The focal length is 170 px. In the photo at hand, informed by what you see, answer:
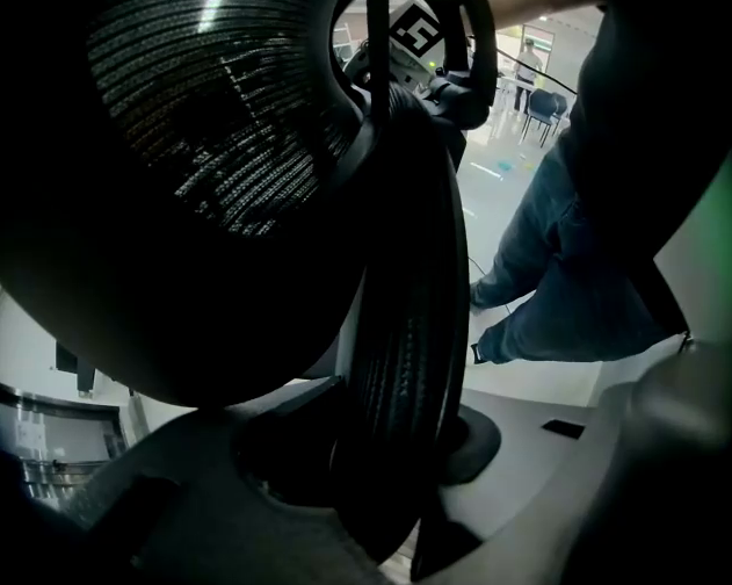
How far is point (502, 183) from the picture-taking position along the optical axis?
1.35 m

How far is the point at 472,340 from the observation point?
926mm

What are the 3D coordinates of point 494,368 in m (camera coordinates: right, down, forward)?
(0.749, 0.446, 0.844)

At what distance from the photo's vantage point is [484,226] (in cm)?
119.6

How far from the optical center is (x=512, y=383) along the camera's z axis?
78.8 centimetres

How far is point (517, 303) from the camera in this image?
3.068 ft

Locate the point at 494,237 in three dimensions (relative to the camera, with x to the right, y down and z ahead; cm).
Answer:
(99.4, -42.5, 114.5)

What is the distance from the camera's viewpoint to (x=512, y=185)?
1.32m

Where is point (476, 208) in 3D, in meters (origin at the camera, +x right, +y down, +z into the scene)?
(0.945, -0.722, 1.275)

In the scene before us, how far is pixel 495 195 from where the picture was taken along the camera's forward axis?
1.30m

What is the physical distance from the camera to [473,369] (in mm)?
870

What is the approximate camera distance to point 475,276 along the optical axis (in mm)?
1061

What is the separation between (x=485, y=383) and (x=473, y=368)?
0.378 feet

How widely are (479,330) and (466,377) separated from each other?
11.46 inches

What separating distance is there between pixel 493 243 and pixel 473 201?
46.7cm
